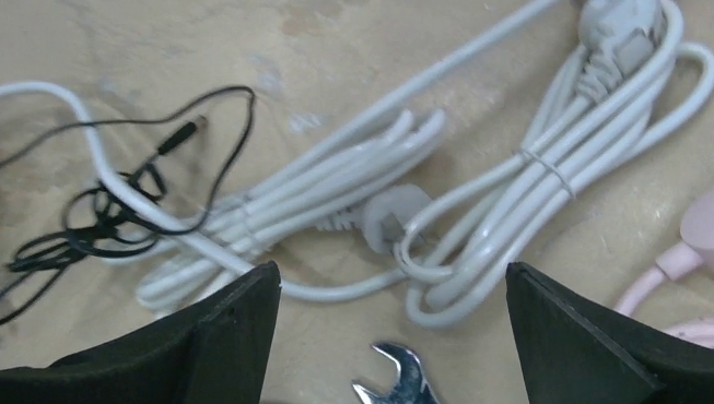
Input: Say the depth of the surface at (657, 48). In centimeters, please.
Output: Around 18.7 cm
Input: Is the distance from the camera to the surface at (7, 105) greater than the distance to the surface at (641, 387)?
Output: Yes
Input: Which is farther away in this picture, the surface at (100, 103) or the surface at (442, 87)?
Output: The surface at (100, 103)
